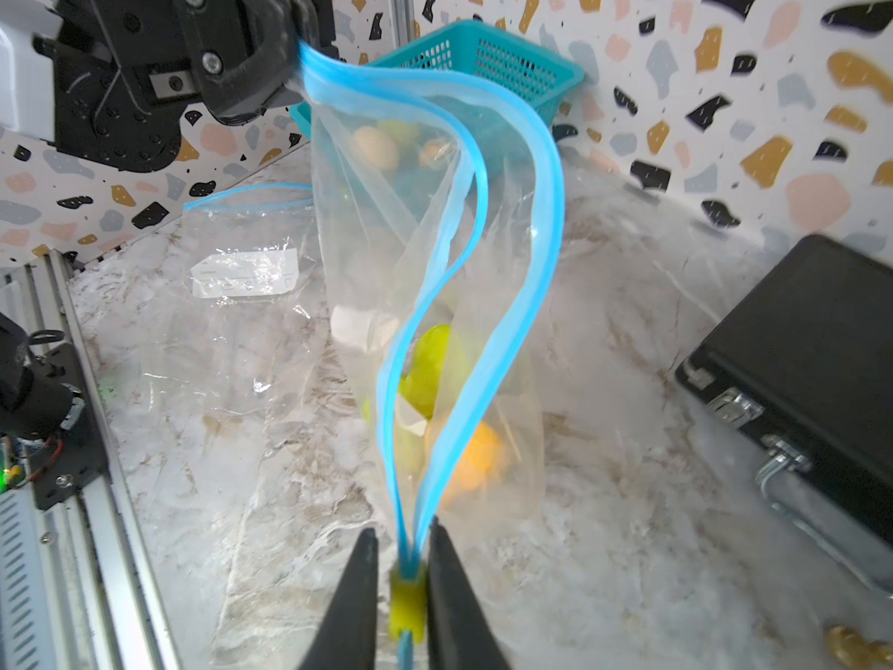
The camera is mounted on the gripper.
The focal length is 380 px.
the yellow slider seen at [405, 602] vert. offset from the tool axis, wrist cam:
Down: 1mm.
